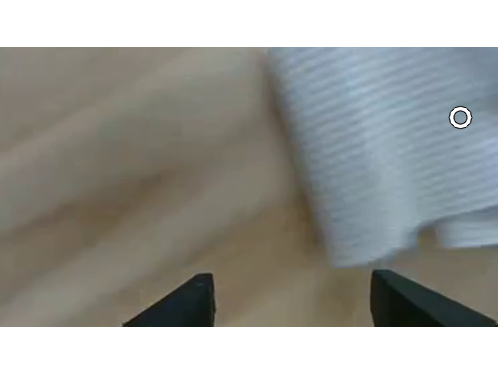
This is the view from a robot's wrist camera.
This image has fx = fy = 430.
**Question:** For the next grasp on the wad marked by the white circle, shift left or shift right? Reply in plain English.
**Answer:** The wad marked by the white circle? right.

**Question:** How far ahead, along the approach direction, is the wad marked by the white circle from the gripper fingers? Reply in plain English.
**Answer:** 56 mm along the approach axis.

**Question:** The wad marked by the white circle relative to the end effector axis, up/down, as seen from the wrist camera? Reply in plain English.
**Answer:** 36 mm up in the wrist view.

